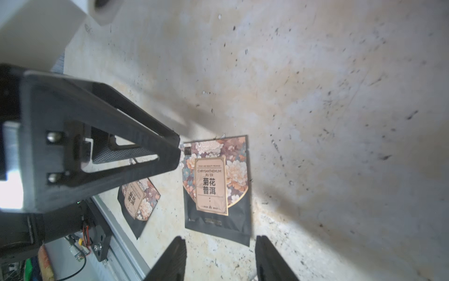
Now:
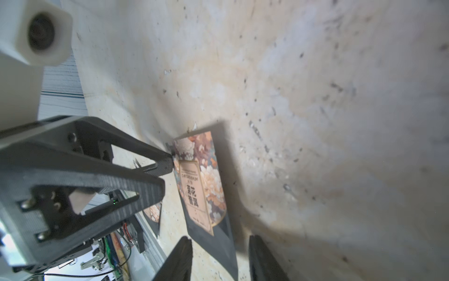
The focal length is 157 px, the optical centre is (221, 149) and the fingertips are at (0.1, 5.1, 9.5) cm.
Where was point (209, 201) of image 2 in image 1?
[230, 187]
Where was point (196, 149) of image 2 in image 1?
[224, 149]
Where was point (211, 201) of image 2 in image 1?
[232, 187]
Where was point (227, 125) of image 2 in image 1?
[254, 139]
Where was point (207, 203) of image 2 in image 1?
[227, 189]
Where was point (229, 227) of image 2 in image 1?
[245, 204]
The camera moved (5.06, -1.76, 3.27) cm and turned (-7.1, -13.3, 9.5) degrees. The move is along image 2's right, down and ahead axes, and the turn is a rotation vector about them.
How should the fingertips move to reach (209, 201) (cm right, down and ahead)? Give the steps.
In image 1: (230, 187)
Lens distortion: small
Corrected for the turn = (230, 187) rotated by (7.1, 13.3, -9.5) degrees = (272, 163)
Disparity in x = 272 − 209 = 63 px
Pixels from centre = 272 − 221 = 51 px
Depth = (focal length × move right − pixels from centre × move ahead) ÷ disparity = (157 × 5.06 − 51 × 3.27) ÷ 63 = (794.42 − 166.77) ÷ 63 = 627.65 ÷ 63 = 10.0 cm
Right of the camera ≈ -0.7 cm
Down from the camera ≈ 3.1 cm
From the fingertips = (right, down, depth) − fingertips = (-0.7, 3.1, 10.0) − (0.1, 5.1, 9.5) = (-0.8, -2.0, 0.5) cm
Is that point where the fingertips would close? maybe
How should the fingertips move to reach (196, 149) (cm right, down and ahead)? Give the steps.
In image 1: (224, 149)
Lens distortion: small
Corrected for the turn = (224, 149) rotated by (7.1, 13.3, -9.5) degrees = (260, 125)
Disparity in x = 260 − 196 = 64 px
Pixels from centre = 260 − 221 = 39 px
Depth = (focal length × move right − pixels from centre × move ahead) ÷ disparity = (157 × 5.06 − 39 × 3.27) ÷ 64 = (794.42 − 127.53) ÷ 64 = 666.89 ÷ 64 = 10.4 cm
Right of the camera = (x − centre x) × depth ÷ focal length = (196 − 221) × 10.4 ÷ 157 = -1.7 cm
Down from the camera = (y − centre y) × depth ÷ focal length = (149 − 149) × 10.4 ÷ 157 = 0.0 cm
From the fingertips = (right, down, depth) − fingertips = (-1.7, 0.0, 10.4) − (0.1, 5.1, 9.5) = (-1.8, -5.1, 0.9) cm
Is that point where the fingertips would close? no
